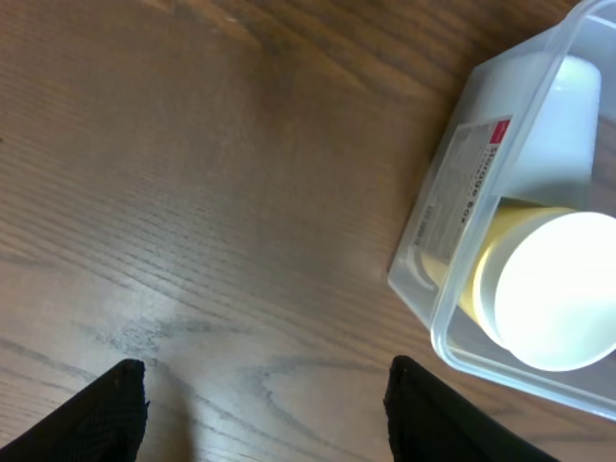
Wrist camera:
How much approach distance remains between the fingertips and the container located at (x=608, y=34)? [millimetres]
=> 150
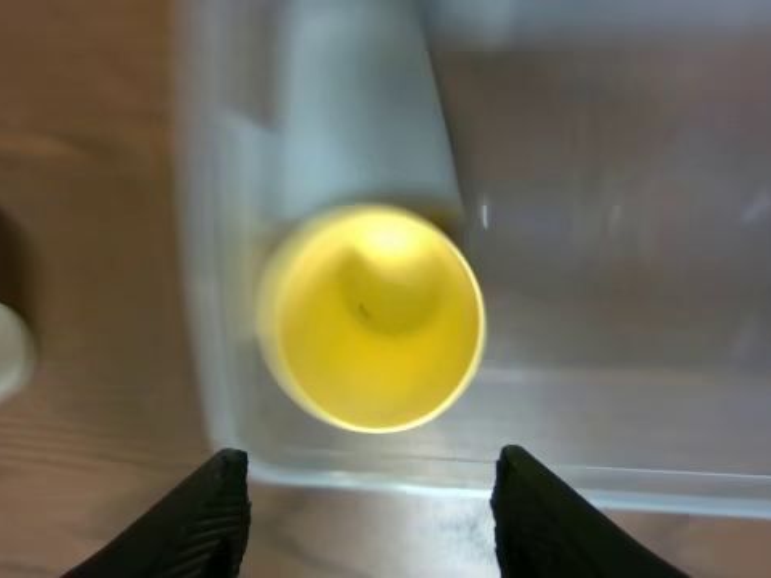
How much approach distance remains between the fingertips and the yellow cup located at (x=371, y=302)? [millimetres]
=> 155
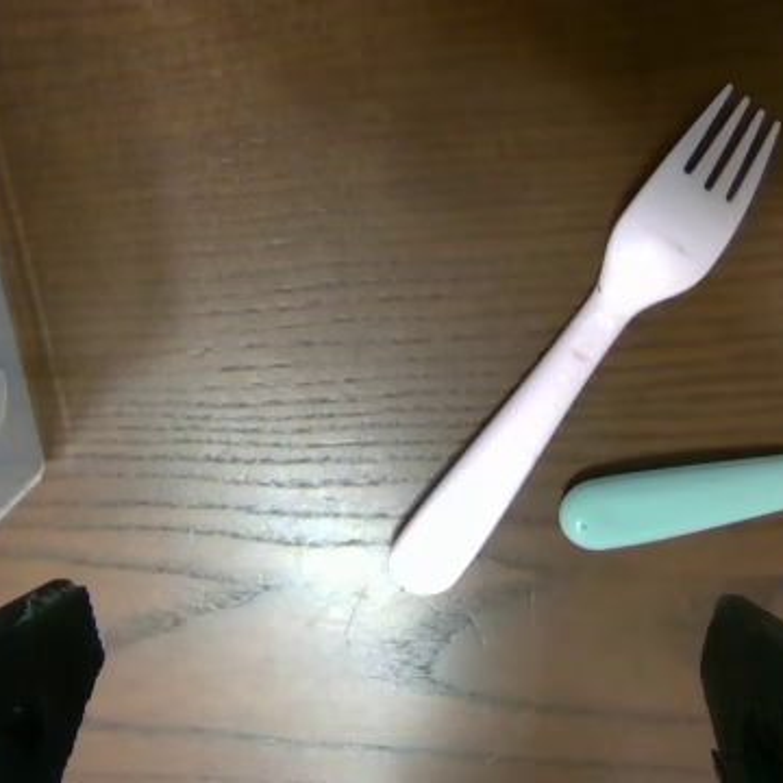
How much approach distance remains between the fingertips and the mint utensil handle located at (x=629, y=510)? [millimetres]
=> 98
